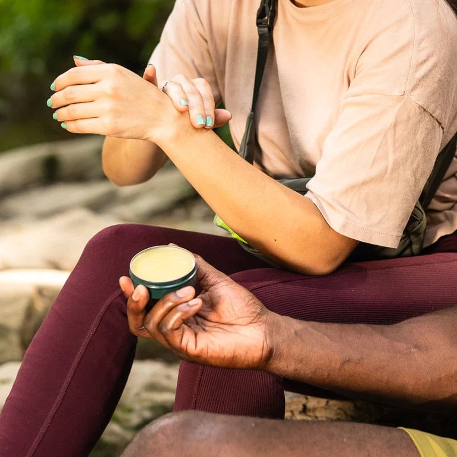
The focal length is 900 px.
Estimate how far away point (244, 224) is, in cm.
118.6
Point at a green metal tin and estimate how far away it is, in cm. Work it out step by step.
Position in the image: (164, 285)
Edge pixels: (132, 279), (196, 277)
Span in pixels = √((196 - 132)² + (279 - 277)²) = 64 px
Actual span ≈ 7.6 cm
Distance = focal length · actual span / span in pixels = 900 · 7.6 / 64 = 106.9 cm
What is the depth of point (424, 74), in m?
1.132
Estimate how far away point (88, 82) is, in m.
1.139
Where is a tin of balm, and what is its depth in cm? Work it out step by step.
Position in the image: (163, 269)
Edge pixels: (130, 272), (196, 267)
Span in pixels = √((196 - 130)² + (272 - 267)²) = 66 px
Actual span ≈ 8.1 cm
Distance = focal length · actual span / span in pixels = 900 · 8.1 / 66 = 110.5 cm
